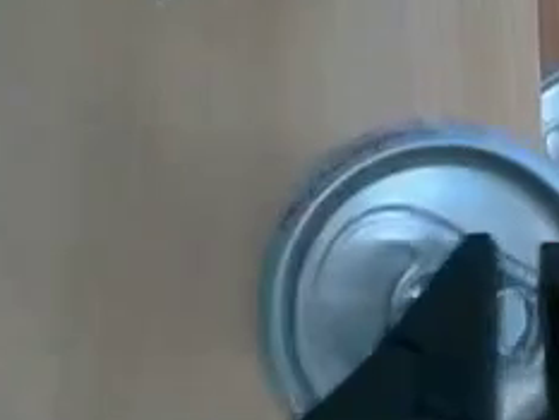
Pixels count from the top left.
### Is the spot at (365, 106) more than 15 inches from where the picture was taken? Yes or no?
No.

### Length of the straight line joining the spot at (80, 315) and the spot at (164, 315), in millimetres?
My estimate is 24 millimetres.

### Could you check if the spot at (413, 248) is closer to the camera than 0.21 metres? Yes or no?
Yes.

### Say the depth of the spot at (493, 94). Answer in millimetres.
The spot at (493, 94) sits about 241 millimetres away.

